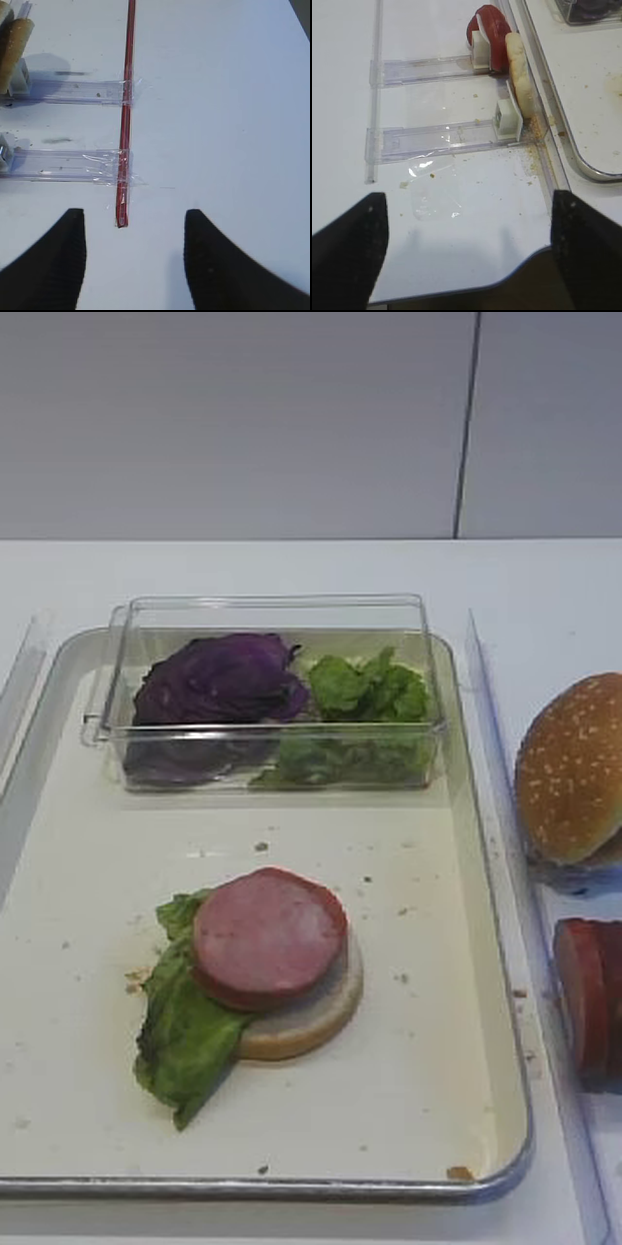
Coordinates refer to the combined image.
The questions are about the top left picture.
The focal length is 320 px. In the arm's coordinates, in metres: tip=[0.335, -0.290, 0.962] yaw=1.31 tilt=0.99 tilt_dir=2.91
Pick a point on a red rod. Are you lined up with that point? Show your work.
Red rod: pixel (126, 117)
Where the gripper would land, going straight down: (143, 305)
Error right in the image ≈ -0.017 m
Error up in the image ≈ 0.203 m
Image right, in the arm's axes = (cos(yaw), sin(yaw)) = (cos(1.31), sin(1.31)) = (0.258, 0.966)
Image up, in the arm's axes = (-sin(yaw), cos(yaw)) = (-0.966, 0.258)
Move = error right × image right + error up × image up = -0.017 × (0.258, 0.966) + 0.203 × (-0.966, 0.258) = (-0.200, 0.036) m
Goal = tip + move = (0.335, -0.290) + (-0.200, 0.036) = (0.135, -0.254) m
Length of the move = √((-0.200)² + 0.036²) = 0.203 m
Lined up (within 0.02 m)? 0.203 ≥ 0.02, so no
